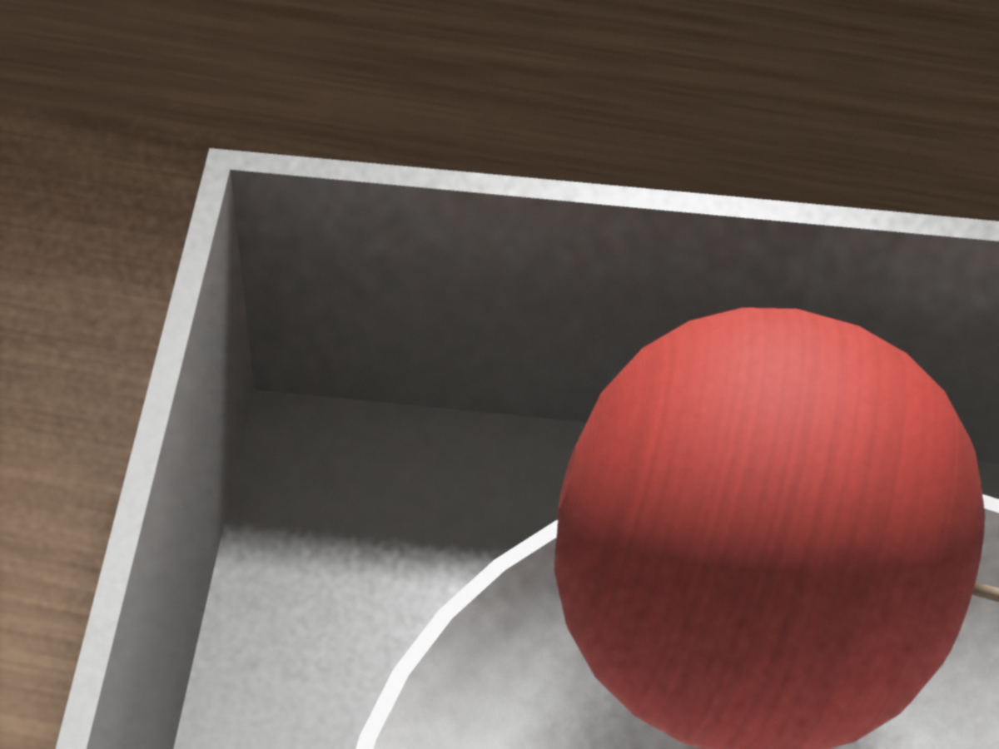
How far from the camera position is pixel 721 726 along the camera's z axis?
46.6cm

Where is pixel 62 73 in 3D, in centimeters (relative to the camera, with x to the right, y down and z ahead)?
(-10.7, -7.4, 66.1)

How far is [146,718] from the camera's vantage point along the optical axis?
50.9 cm

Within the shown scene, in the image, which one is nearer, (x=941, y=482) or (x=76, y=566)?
(x=941, y=482)

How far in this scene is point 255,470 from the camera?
58.3cm

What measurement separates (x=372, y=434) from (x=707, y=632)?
6.04 inches

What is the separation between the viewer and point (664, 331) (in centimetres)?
56.4

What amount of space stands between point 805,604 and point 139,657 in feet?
0.418

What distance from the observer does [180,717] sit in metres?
0.545

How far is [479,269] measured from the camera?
555 mm

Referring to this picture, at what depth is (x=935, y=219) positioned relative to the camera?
1.749ft

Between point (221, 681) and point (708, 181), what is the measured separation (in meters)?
0.176

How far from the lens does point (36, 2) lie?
677 mm

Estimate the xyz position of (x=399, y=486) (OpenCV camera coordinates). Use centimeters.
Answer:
(-2.2, 2.4, 58.1)

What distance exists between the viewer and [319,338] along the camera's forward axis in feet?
1.903

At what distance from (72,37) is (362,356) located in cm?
14.0

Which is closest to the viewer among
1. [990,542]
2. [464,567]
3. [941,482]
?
[941,482]

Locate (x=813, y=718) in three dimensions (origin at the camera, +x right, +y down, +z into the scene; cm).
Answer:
(5.4, 5.9, 46.2)

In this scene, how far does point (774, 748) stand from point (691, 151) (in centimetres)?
21.1

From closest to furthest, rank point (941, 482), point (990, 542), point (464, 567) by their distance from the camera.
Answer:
1. point (941, 482)
2. point (990, 542)
3. point (464, 567)

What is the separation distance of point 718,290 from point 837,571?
0.115m

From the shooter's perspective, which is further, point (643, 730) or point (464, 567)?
point (464, 567)

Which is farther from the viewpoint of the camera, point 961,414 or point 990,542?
point 961,414
